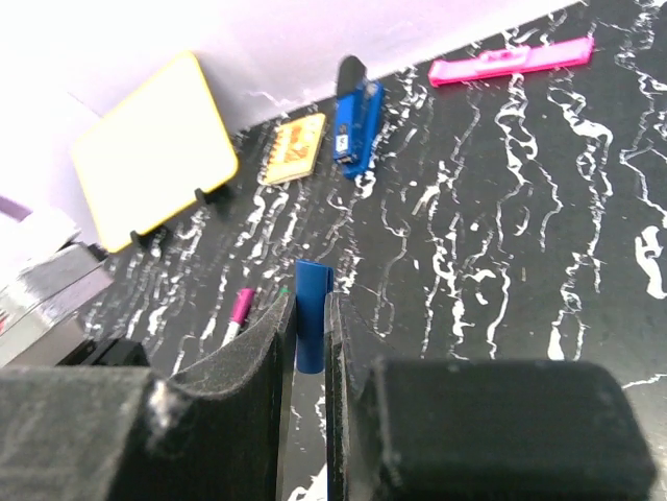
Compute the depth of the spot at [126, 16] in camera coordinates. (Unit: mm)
about 591 mm
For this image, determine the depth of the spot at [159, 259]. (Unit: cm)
about 64.1 cm
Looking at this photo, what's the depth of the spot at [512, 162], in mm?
about 362 mm
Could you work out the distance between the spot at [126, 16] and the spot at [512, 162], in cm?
about 57.9 cm
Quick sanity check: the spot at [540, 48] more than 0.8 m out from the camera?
no
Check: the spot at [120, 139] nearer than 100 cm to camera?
yes
